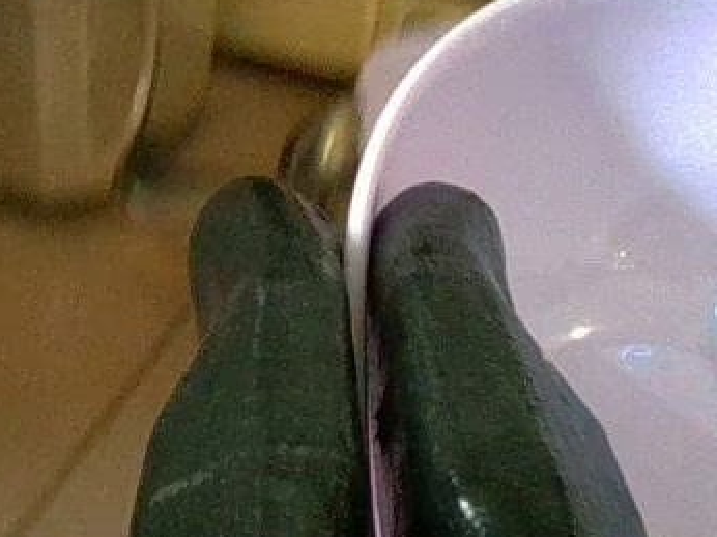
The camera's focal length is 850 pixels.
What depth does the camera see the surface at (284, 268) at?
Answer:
0.08 m
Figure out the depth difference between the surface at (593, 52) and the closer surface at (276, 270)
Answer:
0.06 m
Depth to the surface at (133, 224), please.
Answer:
0.29 m
